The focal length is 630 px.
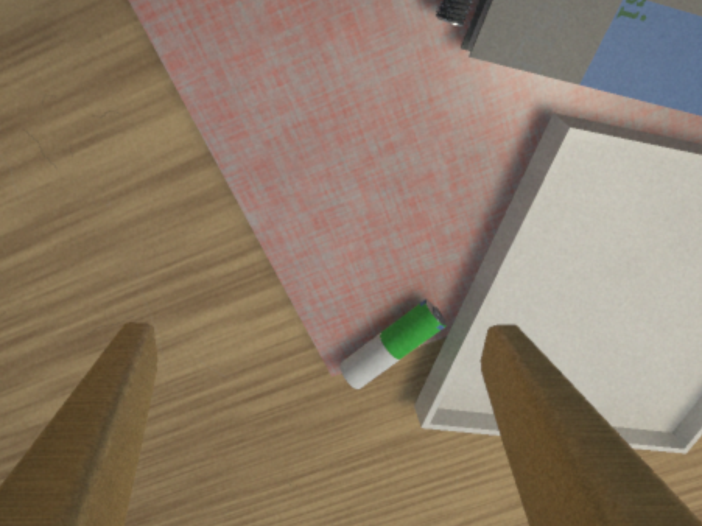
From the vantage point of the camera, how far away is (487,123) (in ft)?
0.77

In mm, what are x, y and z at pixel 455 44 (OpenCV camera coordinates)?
(35, -75, 215)

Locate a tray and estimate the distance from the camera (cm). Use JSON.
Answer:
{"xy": [631, 280], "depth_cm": 28.7}

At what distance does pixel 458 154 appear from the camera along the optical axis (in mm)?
240

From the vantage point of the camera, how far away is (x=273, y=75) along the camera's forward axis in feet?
0.69

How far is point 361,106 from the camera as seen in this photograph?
0.22 m

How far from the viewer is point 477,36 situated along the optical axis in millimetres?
205

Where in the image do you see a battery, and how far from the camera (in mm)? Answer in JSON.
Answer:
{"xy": [393, 344], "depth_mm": 275}

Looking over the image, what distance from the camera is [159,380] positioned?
0.942 feet

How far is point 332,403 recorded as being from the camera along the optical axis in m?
0.31

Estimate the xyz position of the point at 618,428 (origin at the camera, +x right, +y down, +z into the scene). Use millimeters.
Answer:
(139, 86, 346)

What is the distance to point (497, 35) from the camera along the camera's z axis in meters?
0.20
